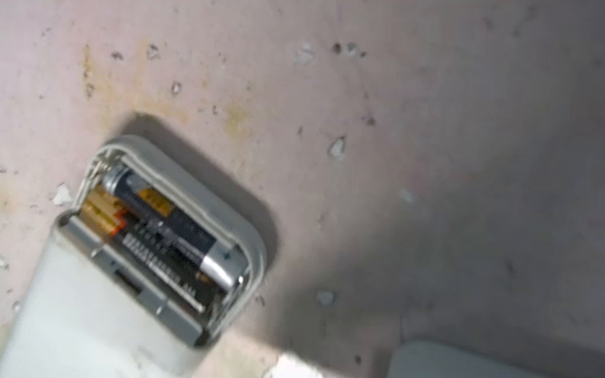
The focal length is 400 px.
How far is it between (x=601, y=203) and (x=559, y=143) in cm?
1.3

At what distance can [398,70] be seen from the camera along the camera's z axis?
91 mm

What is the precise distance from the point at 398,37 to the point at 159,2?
0.190 feet

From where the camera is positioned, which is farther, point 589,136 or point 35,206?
point 35,206

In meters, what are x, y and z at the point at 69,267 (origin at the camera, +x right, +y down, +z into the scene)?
(-0.066, 0.021, 0.103)

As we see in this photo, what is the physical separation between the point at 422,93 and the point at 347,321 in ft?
0.179

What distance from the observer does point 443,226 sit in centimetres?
9.7

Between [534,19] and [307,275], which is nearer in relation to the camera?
[534,19]

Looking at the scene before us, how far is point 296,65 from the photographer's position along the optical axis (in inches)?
3.71

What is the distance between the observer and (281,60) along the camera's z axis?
0.311 feet

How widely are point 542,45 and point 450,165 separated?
0.084ft

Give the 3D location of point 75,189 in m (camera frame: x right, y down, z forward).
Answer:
(-0.072, 0.000, 0.115)

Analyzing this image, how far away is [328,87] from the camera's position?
94 mm

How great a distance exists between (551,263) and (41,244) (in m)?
0.142

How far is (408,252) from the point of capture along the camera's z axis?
100 millimetres

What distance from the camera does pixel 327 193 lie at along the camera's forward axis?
10.0 cm

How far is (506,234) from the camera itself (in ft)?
0.312

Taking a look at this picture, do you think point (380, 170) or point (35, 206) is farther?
point (35, 206)

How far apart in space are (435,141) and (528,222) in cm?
2.4

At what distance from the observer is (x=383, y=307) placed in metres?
0.104

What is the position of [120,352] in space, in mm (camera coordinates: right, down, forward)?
(-52, 44, 107)
